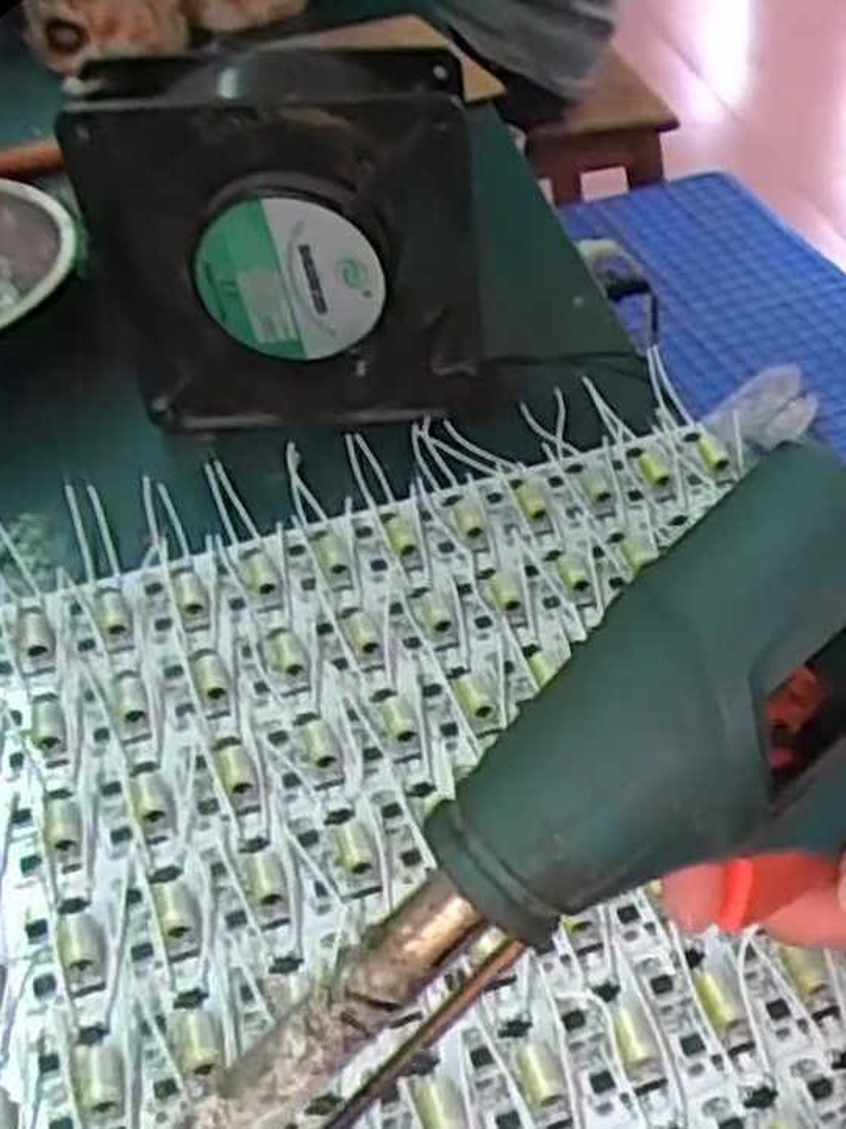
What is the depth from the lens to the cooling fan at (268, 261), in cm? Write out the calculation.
Edges: (69, 180), (472, 180)
Real size across the line of sight ≈ 13.4 cm
Apparent size = 472 - 69 = 403 px
Focal length ≈ 1180 px
Distance from the camera = focal length · real size / apparent size = 1180 · 13.4 / 403 = 39.2 cm
